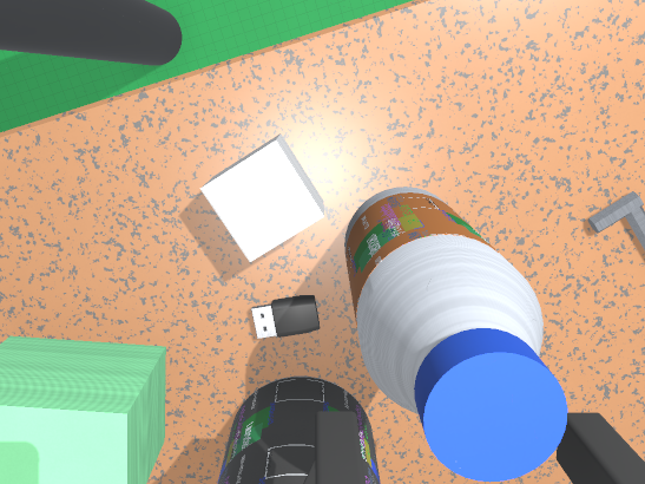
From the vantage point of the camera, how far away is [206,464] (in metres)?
0.299

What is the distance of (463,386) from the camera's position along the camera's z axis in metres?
0.130

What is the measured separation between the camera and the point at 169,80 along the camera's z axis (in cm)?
25.6

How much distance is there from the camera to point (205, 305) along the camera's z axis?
0.915ft

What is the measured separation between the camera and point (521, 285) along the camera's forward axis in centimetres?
16.7

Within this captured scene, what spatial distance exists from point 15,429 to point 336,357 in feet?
0.435

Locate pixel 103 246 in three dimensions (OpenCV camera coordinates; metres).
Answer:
(-0.096, 0.002, 0.272)

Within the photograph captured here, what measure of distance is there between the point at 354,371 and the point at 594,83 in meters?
0.160

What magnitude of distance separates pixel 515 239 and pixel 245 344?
0.128 m

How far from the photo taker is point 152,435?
0.269 m

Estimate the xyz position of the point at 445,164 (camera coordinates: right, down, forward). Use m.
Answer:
(0.051, -0.032, 0.264)

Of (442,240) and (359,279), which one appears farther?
(359,279)

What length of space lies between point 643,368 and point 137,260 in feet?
0.762

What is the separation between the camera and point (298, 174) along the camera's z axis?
236mm

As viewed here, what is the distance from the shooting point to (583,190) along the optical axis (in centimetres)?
26.8
